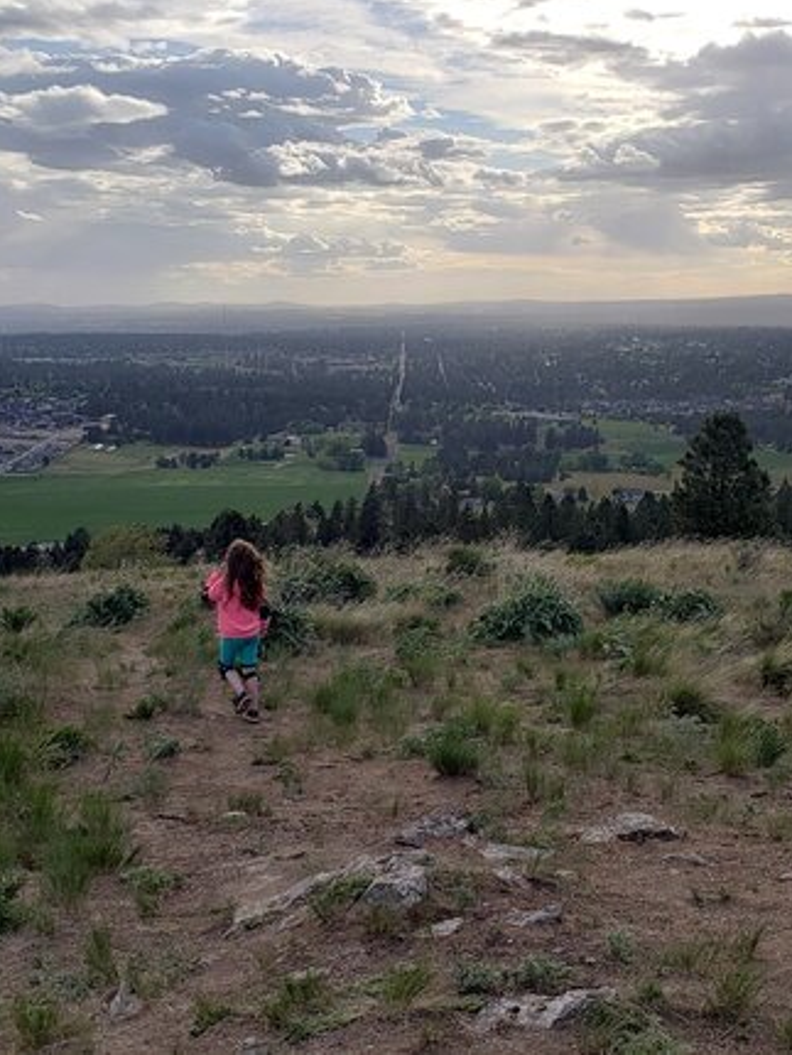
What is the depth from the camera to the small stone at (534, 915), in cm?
496.3
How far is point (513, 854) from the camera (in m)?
5.781
